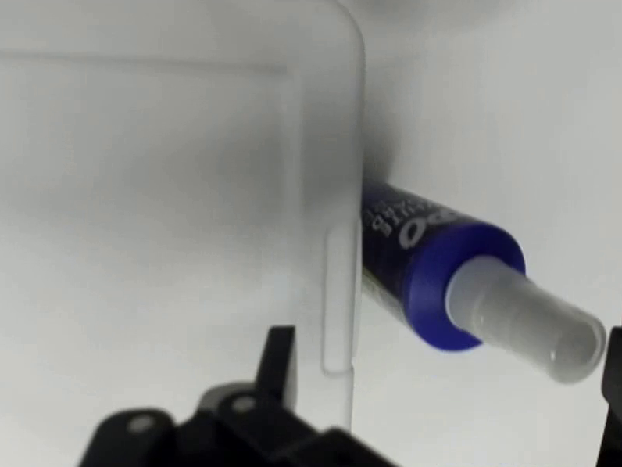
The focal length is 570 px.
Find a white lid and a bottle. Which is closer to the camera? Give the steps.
White lid: pixel (502, 307), depth ≈ 18.2 cm
Bottle: pixel (446, 280), depth ≈ 20.5 cm
Comparison: 18.2 < 20.5
Answer: white lid
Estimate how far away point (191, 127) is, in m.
0.168
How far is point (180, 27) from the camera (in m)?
0.158
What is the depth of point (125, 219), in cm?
17.0
